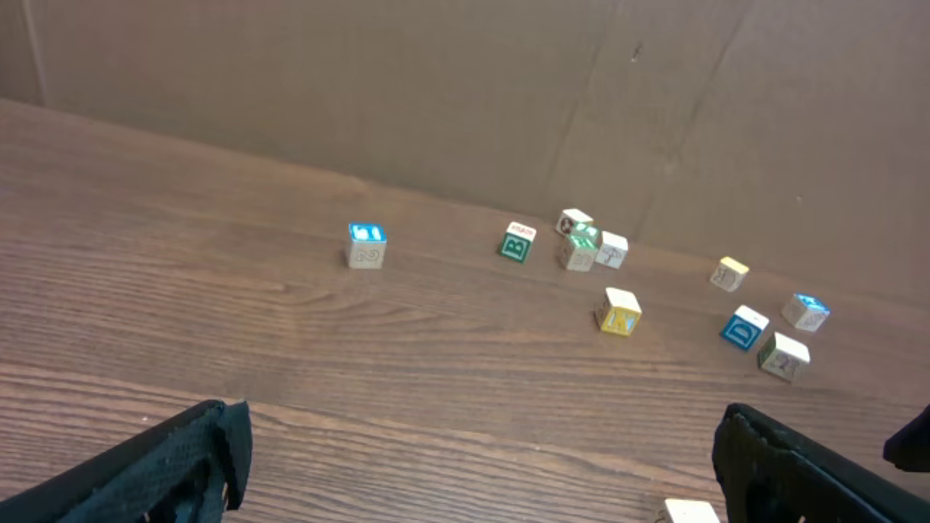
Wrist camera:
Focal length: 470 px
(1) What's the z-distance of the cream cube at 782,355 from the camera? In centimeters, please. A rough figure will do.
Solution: That's 44 centimeters.
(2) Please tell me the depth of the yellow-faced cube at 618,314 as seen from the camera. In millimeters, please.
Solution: That's 436 millimeters.
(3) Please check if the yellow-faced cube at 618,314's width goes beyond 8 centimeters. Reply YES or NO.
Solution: NO
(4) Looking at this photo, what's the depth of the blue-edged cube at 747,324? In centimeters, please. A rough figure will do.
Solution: Somewhere near 47 centimeters.
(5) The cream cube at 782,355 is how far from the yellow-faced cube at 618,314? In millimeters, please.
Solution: ~164 millimeters
